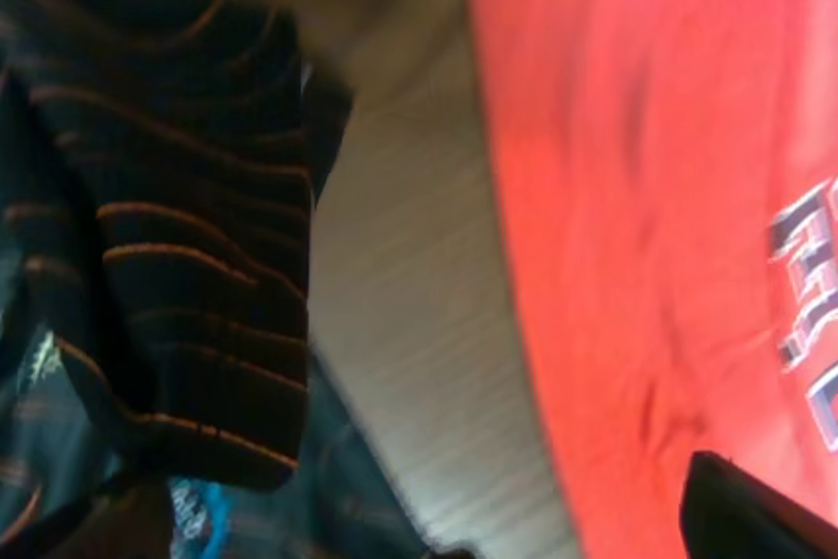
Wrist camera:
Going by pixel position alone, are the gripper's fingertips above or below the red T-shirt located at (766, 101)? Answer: Below
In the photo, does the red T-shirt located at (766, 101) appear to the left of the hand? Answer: Nope
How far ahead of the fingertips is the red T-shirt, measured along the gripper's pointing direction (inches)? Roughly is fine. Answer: Around 6 inches
